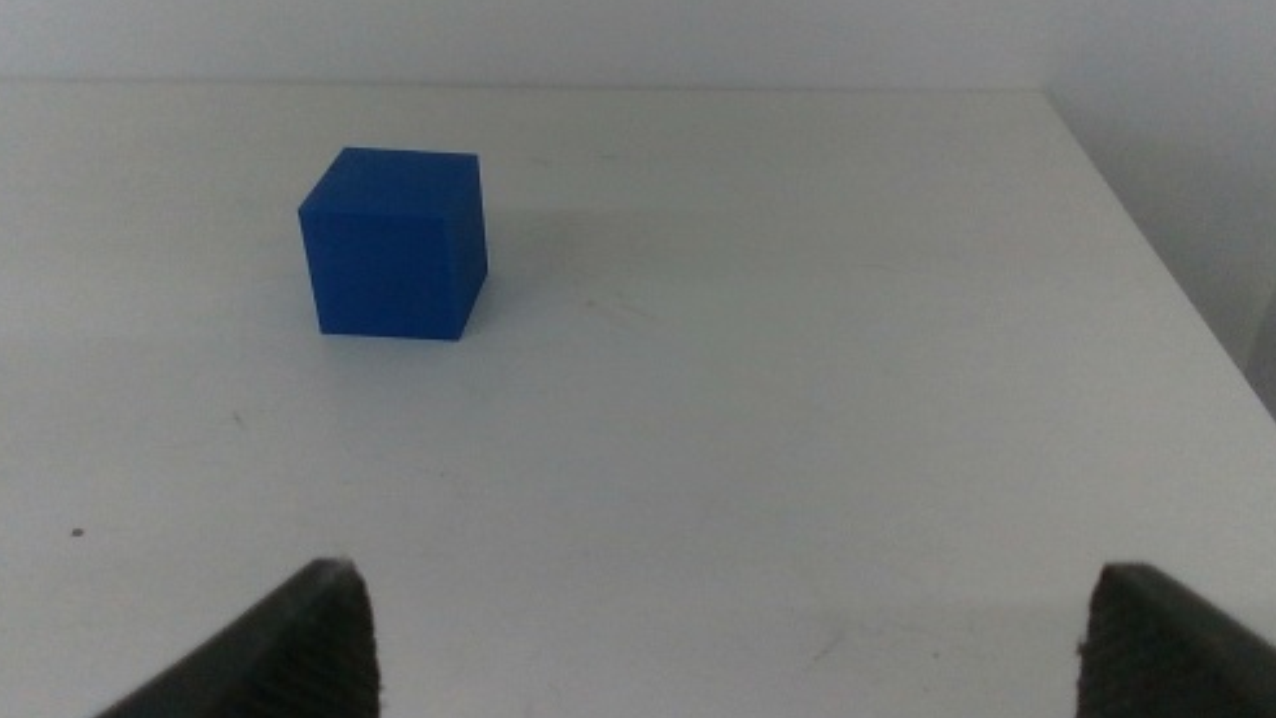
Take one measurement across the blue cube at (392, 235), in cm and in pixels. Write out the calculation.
Actual size ≈ 6.7 cm
Edges: (392, 151), (392, 335)
Size in pixels = 335 - 151 = 184 px
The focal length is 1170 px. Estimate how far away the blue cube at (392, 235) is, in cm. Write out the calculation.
Distance from the camera = focal length * actual size / size in pixels = 1170 * 6.7 / 184 = 42.6 cm
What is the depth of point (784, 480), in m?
0.37
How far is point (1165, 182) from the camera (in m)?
0.68
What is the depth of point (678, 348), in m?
0.43
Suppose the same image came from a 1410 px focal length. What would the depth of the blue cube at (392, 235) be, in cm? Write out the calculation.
Distance from the camera = focal length * actual size / size in pixels = 1410 * 6.7 / 184 = 51.3 cm
